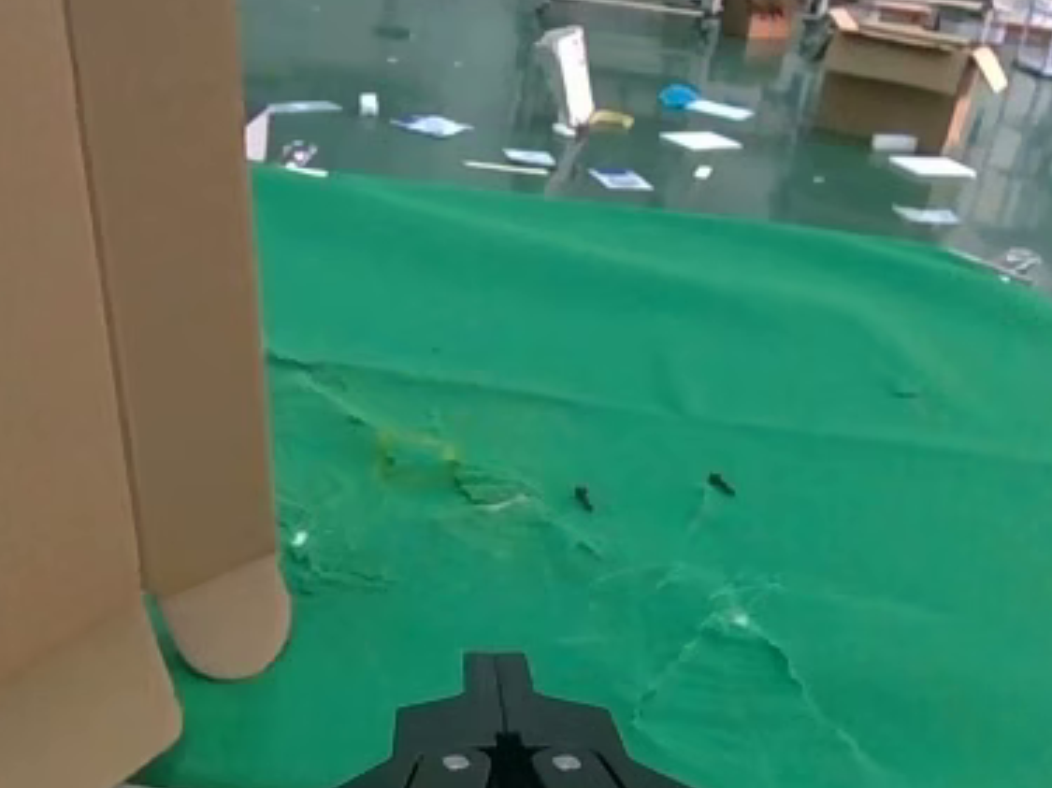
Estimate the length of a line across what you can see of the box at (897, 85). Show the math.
Physical size ≈ 55.2 cm
Edge pixels: (827, 68), (968, 103)
Size in pixels = √((968 − 827)² + (103 − 68)²) = 145 px
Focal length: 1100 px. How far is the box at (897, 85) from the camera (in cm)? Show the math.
Depth = focal length × physical size / size in pixels = 1100 × 55.2 / 145 = 418.8 cm
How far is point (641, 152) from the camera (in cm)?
400.9
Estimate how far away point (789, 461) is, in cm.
52.0
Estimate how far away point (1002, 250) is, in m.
3.55
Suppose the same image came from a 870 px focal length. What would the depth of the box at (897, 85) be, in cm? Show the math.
Depth = focal length × physical size / size in pixels = 870 × 55.2 / 145 = 331.2 cm
